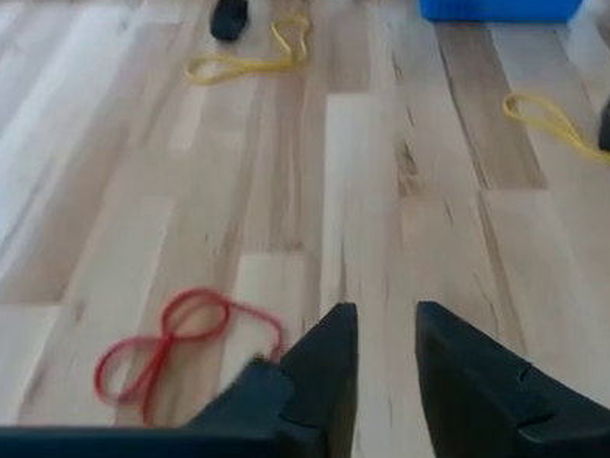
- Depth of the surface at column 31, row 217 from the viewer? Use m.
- 0.308 metres.
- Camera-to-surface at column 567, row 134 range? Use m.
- 0.315 metres.
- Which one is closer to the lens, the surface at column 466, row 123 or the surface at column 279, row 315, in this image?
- The surface at column 279, row 315.
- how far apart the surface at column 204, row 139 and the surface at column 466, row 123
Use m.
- 0.175 metres.
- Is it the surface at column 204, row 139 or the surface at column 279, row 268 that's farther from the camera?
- The surface at column 204, row 139.
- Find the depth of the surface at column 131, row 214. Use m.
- 0.303 metres.
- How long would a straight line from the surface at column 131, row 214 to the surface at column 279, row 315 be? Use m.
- 0.116 metres.
